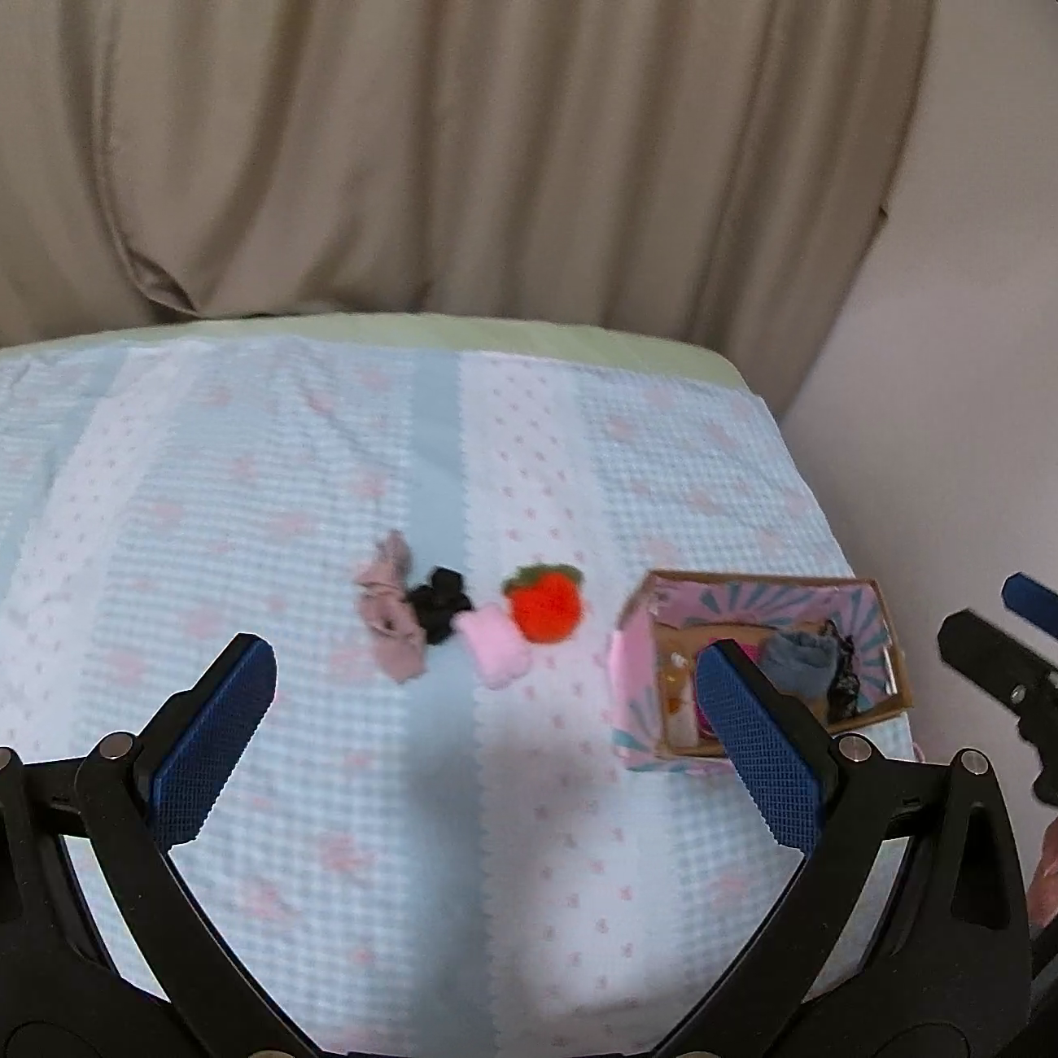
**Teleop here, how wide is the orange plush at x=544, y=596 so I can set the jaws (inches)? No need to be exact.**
roughly 3 in

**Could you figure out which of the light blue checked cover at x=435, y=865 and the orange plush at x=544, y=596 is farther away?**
The orange plush is the more distant one.

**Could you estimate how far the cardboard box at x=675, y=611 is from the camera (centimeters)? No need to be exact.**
It's about 48 cm away.

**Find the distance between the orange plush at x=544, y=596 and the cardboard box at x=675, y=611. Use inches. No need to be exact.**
Somewhere around 6 in.

